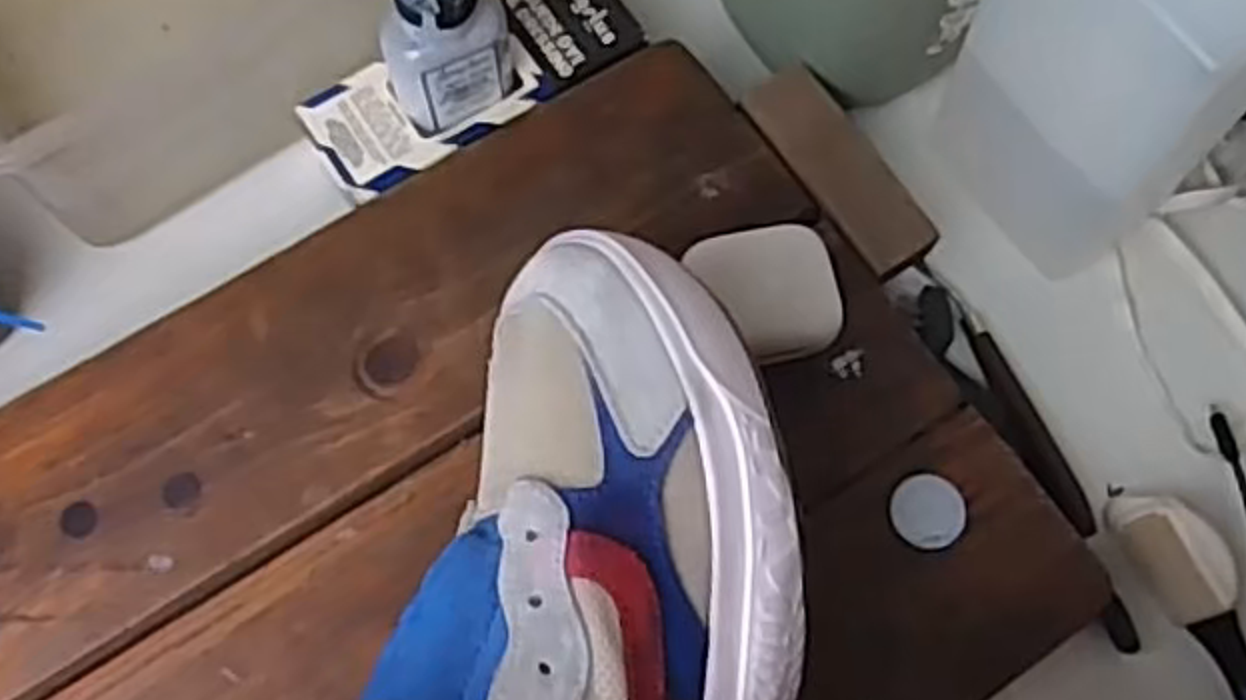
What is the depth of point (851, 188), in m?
0.476
